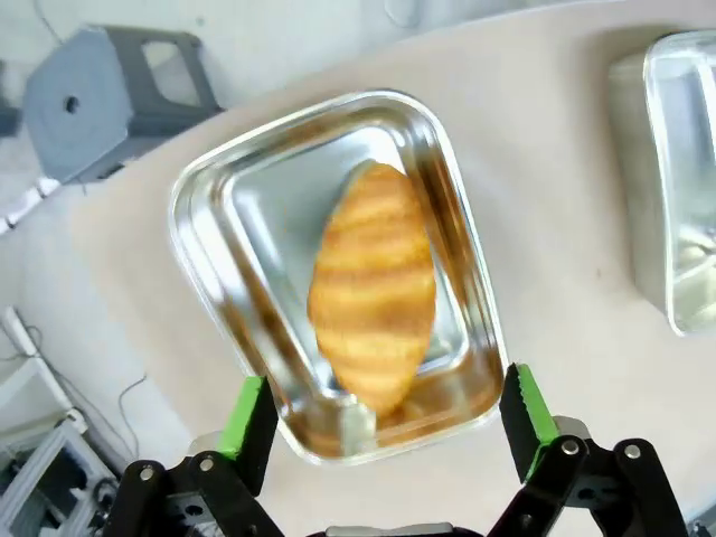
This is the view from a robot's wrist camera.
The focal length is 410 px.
**Question:** The bread: how wide?
**Answer:** My estimate is 64 mm.

**Question:** Compared to 300 mm, is the container wider?
**Answer:** no

**Question:** Distance between the bread at pixel (371, 286) and the container at pixel (280, 207) please
**Answer:** Approximately 70 mm.

